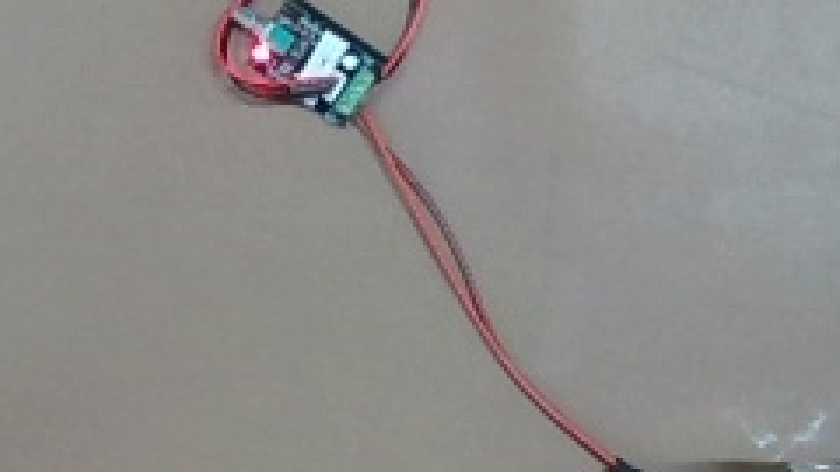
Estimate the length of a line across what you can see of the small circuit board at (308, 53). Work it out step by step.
True size: about 5.1 cm
Edges: (270, 25), (369, 97)
Apparent size = sqrt((369 - 270)^2 + (97 - 25)^2) = 122 px
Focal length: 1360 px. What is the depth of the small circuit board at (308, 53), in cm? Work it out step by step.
Distance = focal length * true size / apparent size = 1360 * 5.1 / 122 = 56.9 cm
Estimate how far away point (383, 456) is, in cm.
59.8
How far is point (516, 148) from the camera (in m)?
0.58
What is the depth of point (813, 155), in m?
0.59
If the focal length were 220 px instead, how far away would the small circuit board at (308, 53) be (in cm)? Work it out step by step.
Distance = focal length * true size / apparent size = 220 * 5.1 / 122 = 9.2 cm
